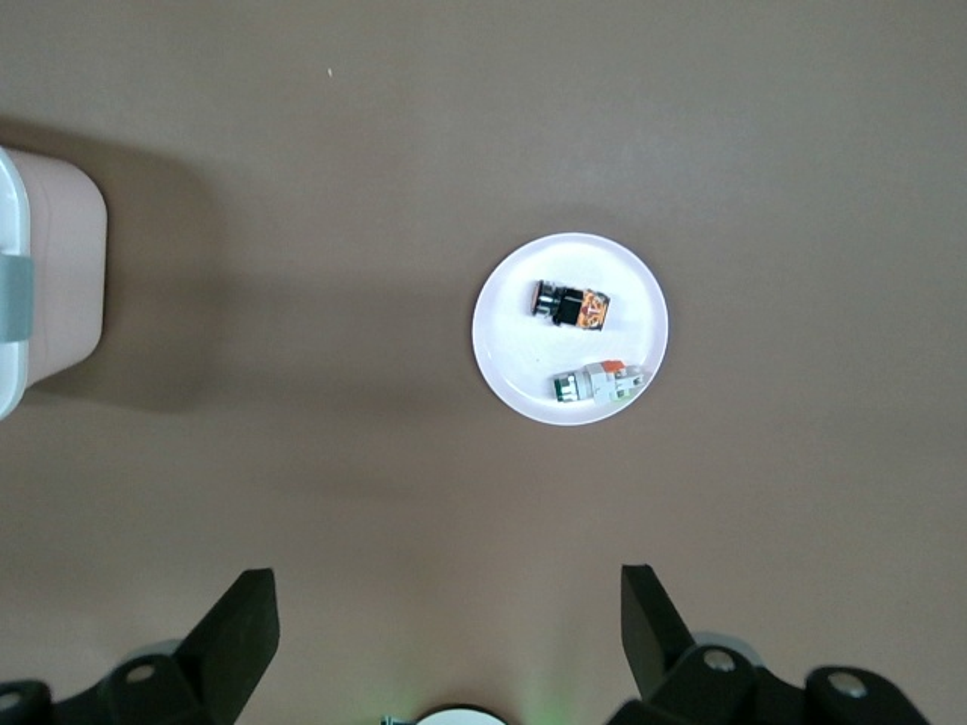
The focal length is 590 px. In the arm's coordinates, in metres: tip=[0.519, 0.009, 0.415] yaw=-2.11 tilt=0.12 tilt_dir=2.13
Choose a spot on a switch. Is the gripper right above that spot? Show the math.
Switch: pixel (573, 304)
Going straight down, the gripper lands at: (495, 330)
Error right in the picture ≈ 0.072 m
Error up in the picture ≈ 0.027 m
Picture right, in the arm's axes = (cos(yaw), sin(yaw)) = (cos(-2.11), sin(-2.11)) = (-0.513, -0.858)
Picture up, in the arm's axes = (-sin(yaw), cos(yaw)) = (0.858, -0.513)
Move = error right × picture right + error up × picture up = 0.072 × (-0.513, -0.858) + 0.027 × (0.858, -0.513) = (-0.014, -0.076) m
Target = tip + move = (0.519, 0.009) + (-0.014, -0.076) = (0.505, -0.067) m
Distance to move = √((-0.014)² + (-0.076)²) = 0.077 m
Lined up (within 0.02 m)? 0.077 ≥ 0.02, so no
